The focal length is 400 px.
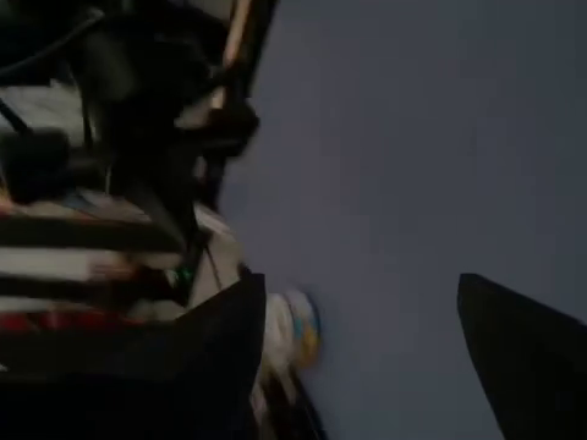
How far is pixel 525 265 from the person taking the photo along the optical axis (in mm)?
230

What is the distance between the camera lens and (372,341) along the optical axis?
1.126ft

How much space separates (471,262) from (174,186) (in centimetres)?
22.4

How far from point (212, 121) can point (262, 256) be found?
0.243 meters

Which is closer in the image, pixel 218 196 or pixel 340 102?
pixel 340 102

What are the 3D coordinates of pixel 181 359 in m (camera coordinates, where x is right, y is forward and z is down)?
(-0.017, 0.063, 0.022)

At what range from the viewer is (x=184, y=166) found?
1.041ft

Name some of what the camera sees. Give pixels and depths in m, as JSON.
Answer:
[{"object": "lone can", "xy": [294, 329], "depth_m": 0.397}]

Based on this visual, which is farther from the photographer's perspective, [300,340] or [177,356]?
[300,340]

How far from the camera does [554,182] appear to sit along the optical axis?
217 millimetres

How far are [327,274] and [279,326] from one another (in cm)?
7.6

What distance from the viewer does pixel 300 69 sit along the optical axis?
1.575ft

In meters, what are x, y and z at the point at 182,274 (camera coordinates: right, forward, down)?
(-0.223, 0.826, 0.111)

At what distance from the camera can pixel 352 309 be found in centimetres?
36.9

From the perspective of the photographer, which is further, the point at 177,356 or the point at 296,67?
the point at 296,67

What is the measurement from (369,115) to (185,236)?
19.6 cm

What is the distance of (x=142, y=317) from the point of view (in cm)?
78.8

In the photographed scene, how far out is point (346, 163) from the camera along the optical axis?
38.9cm
